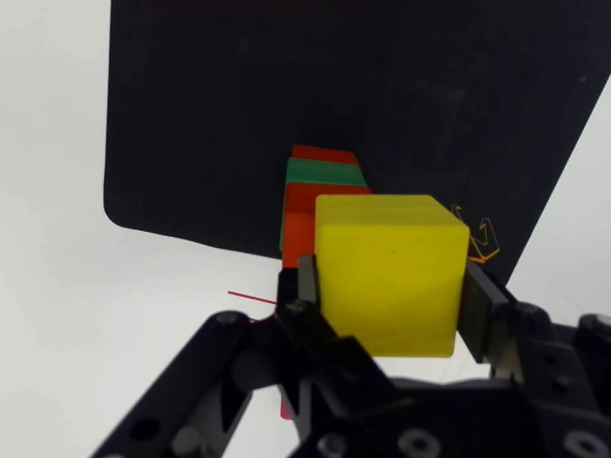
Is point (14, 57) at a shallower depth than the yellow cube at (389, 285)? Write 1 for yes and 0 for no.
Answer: 0
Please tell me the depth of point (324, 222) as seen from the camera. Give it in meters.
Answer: About 0.157 meters.
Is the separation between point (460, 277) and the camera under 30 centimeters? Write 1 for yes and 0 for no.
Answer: 1
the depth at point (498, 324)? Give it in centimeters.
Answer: Maybe 12.9 centimeters.
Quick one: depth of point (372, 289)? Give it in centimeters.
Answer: I'd say 15.9 centimeters.
